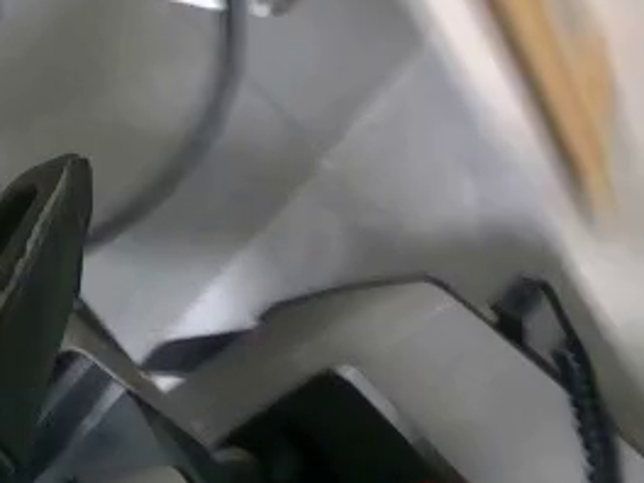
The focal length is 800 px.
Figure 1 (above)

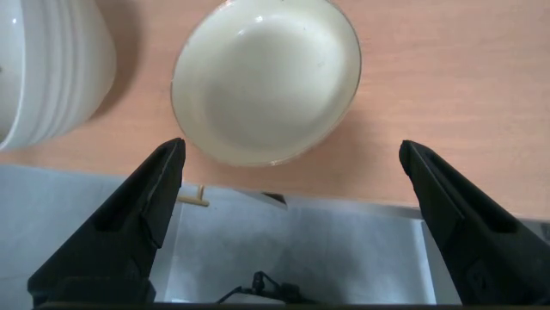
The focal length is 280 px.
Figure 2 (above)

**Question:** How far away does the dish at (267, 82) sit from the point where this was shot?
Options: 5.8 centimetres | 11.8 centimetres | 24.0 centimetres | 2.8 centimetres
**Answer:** 24.0 centimetres

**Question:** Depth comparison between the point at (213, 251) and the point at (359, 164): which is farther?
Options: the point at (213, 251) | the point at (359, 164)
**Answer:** the point at (213, 251)

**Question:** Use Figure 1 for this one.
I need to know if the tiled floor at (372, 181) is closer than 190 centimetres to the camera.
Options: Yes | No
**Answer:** Yes

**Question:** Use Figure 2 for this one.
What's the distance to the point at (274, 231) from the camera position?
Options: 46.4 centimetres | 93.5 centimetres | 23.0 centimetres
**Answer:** 93.5 centimetres

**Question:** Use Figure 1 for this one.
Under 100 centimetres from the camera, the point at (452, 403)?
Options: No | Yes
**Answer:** Yes

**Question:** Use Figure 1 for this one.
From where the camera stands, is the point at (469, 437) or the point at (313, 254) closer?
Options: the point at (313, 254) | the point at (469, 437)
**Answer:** the point at (469, 437)

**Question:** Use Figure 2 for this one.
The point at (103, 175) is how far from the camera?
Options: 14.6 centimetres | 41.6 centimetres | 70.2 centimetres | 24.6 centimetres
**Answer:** 24.6 centimetres

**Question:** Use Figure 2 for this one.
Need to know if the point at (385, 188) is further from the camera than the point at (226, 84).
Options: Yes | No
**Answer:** No

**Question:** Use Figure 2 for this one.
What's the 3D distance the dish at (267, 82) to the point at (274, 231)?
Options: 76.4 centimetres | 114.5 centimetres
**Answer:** 76.4 centimetres

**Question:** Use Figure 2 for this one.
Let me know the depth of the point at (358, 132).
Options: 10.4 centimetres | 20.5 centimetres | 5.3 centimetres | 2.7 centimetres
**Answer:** 20.5 centimetres

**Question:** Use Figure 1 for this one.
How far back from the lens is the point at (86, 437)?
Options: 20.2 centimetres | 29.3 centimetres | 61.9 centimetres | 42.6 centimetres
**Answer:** 42.6 centimetres

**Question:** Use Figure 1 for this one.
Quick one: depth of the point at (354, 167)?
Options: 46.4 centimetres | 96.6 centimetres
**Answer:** 96.6 centimetres

